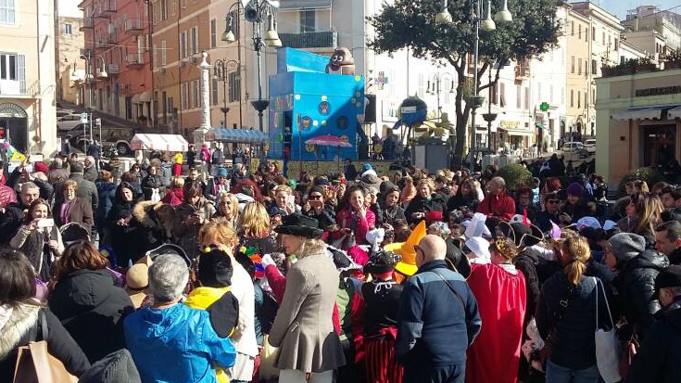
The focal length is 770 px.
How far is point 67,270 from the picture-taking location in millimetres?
4522

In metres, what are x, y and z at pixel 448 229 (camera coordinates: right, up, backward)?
(1.02, -0.36, -7.24)

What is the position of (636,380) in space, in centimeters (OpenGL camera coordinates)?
(153, -98, -395)

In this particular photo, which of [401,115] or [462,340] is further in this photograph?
[401,115]

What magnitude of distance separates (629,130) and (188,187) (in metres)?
22.3

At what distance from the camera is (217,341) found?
12.8ft

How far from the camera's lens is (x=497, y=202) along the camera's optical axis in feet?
30.4

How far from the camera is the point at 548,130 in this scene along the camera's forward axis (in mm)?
60442

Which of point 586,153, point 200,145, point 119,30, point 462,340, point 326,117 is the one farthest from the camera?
point 119,30

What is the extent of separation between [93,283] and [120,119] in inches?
2217

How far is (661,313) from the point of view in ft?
13.1

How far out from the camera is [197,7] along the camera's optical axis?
50.4 metres

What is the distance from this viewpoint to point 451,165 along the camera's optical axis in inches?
1191

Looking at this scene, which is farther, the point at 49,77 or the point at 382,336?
the point at 49,77

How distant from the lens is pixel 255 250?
6744 millimetres

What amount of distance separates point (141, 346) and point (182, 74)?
5109 centimetres

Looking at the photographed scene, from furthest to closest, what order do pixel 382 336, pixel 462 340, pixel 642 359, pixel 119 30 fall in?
1. pixel 119 30
2. pixel 382 336
3. pixel 462 340
4. pixel 642 359

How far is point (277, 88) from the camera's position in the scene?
87.8 ft

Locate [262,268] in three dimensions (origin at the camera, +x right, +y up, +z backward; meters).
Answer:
(-0.60, -0.59, -5.97)

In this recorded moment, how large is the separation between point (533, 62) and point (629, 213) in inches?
2078

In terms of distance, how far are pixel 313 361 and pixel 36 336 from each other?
1736mm

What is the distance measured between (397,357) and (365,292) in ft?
2.73

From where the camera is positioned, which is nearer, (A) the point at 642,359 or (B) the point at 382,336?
(A) the point at 642,359
